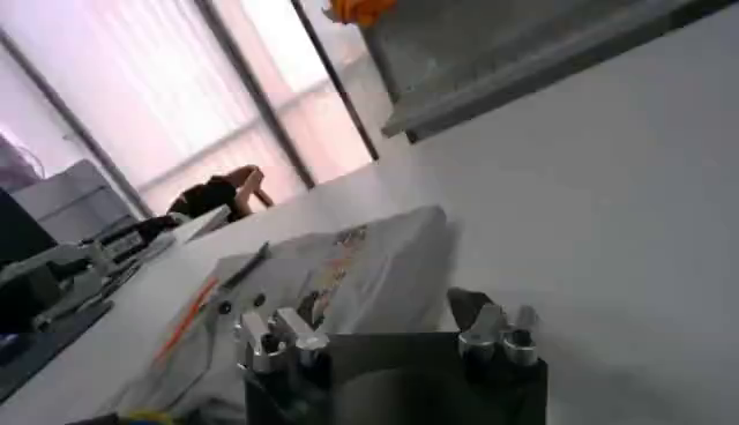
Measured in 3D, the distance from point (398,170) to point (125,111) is 2.23 m.
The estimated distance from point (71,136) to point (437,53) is 2.27 m.
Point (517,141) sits 0.43 m from the camera.
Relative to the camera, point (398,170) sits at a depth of 0.54 m.
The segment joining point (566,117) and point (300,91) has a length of 1.59 m.
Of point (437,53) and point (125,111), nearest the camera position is point (437,53).
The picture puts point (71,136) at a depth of 2.30 m.
